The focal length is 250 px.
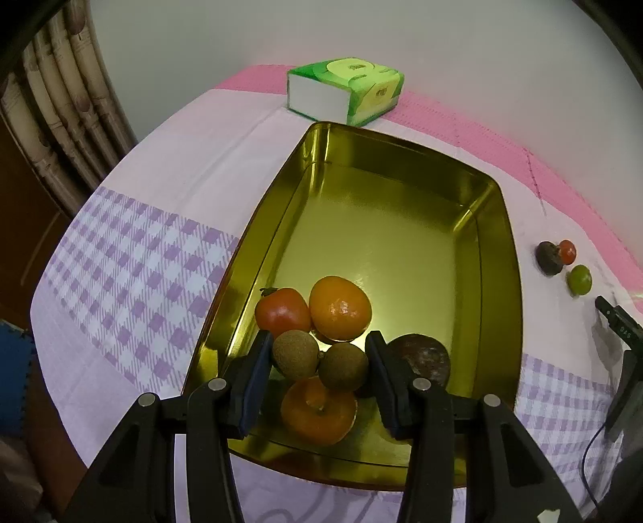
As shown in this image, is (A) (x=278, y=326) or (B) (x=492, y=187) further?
(B) (x=492, y=187)

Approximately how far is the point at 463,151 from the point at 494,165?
0.179 feet

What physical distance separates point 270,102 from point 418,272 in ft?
0.987

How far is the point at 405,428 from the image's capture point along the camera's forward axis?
0.062 meters

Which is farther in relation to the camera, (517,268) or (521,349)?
(517,268)

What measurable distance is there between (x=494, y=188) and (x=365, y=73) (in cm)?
19.7

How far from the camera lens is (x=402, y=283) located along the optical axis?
0.582ft

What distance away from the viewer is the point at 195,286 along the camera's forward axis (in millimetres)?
166

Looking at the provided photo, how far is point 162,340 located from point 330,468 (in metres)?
0.144

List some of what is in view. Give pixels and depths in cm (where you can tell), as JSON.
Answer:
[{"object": "orange", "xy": [340, 308], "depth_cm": 13.8}, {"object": "gold tin", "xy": [498, 258], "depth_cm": 16.1}, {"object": "red tomato", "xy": [282, 312], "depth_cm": 13.7}, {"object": "tablecloth", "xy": [133, 258], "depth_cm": 17.4}, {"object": "dark round fruit", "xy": [420, 356]}, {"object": "green tissue pack", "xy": [346, 91], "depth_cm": 20.9}]

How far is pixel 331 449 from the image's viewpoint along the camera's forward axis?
12.7 centimetres

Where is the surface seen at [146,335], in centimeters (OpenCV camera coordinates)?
(-12.9, 4.7, 14.8)

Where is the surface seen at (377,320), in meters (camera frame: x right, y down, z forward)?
(0.040, 0.033, 0.165)

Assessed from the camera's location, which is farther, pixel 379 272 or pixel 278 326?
pixel 379 272

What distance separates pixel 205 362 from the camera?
0.112m

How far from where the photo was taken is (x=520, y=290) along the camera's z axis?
0.414ft

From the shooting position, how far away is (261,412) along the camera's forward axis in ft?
0.442

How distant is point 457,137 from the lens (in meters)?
0.284
